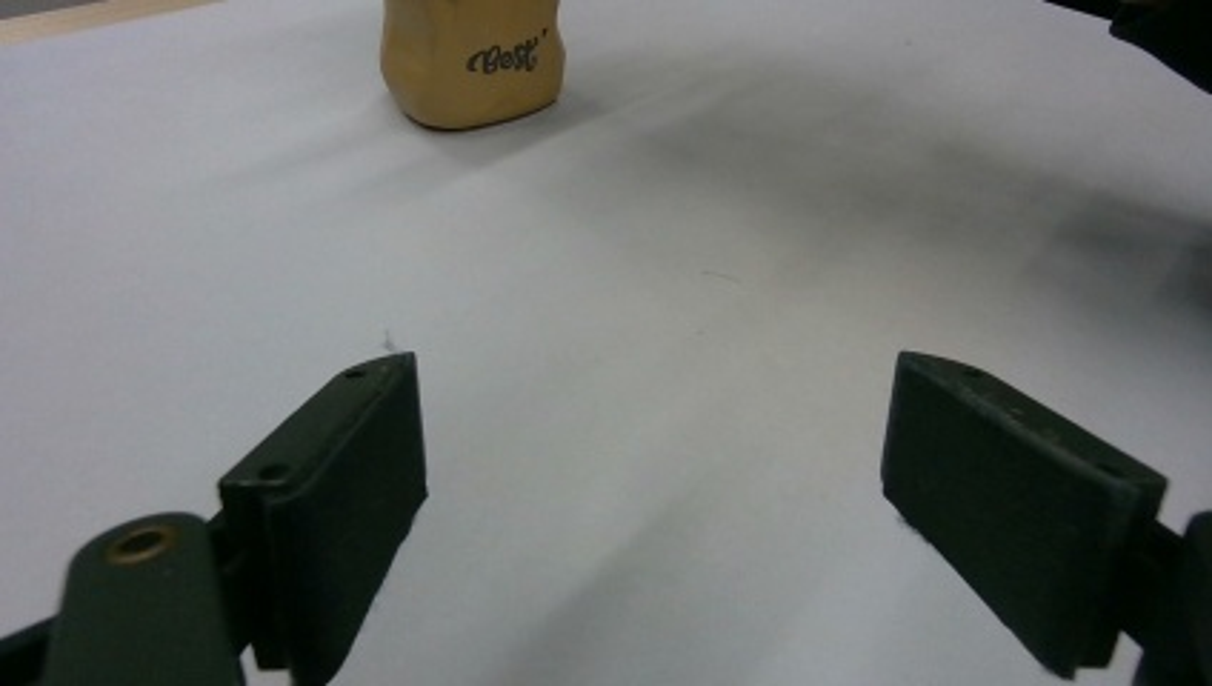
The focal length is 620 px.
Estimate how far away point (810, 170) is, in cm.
28.5
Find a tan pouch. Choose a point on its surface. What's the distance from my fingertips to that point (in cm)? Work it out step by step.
Where the fingertips would meet: at (659, 384), depth ≈ 11.4 cm
Tan pouch: at (473, 50), depth ≈ 25.7 cm
Ahead = object depth − fingertip depth = 25.7 − 11.4 = 14.3 cm
Right of the fingertips ≈ -6.5 cm
Down from the fingertips ≈ -12.9 cm
Distance = √(ahead² + right² + down²) = √(14.3² + (-6.5)² + (-12.9)²) = 20.3 cm
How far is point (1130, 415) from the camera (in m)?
0.201
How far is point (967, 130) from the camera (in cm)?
32.2
